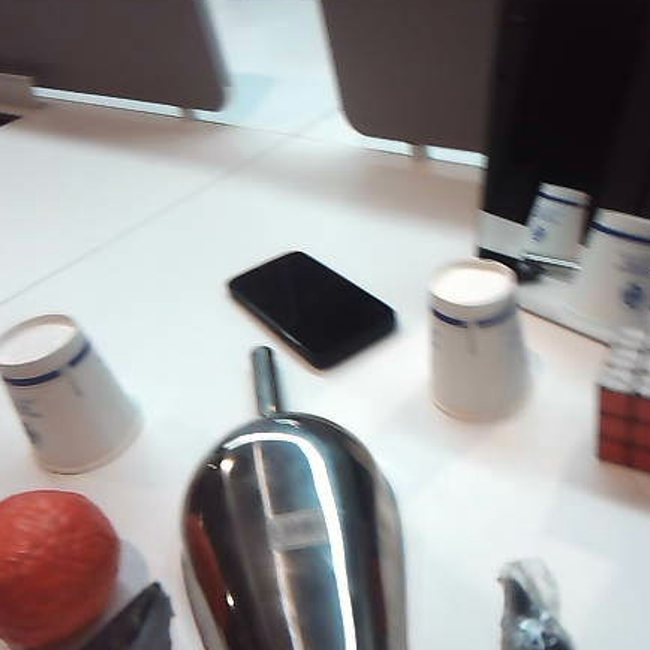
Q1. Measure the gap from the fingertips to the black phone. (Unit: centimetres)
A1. It measures 44.8 centimetres.

